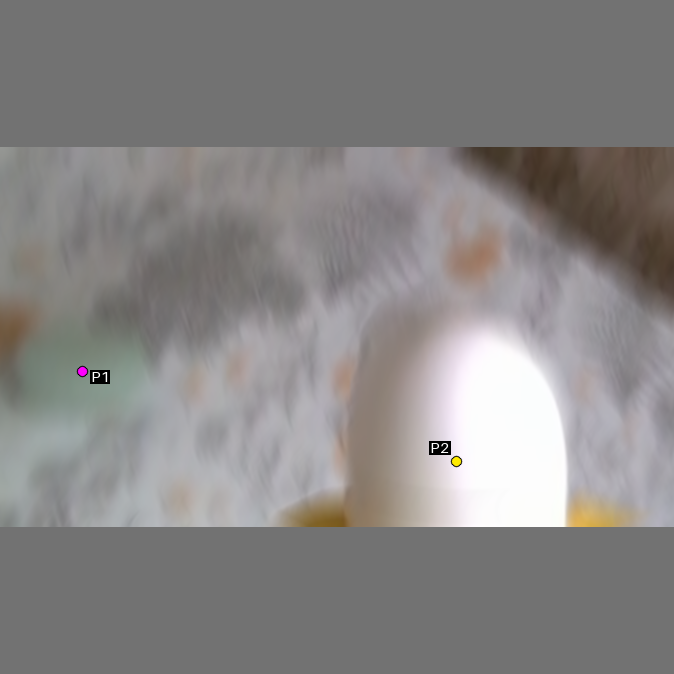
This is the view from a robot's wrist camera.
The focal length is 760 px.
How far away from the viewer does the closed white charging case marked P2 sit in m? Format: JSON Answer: {"result_m": 0.063}
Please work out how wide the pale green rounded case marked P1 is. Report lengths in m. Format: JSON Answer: {"result_m": 0.043}
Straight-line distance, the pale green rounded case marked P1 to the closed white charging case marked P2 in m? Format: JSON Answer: {"result_m": 0.343}
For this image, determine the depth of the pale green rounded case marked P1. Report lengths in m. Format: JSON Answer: {"result_m": 0.359}
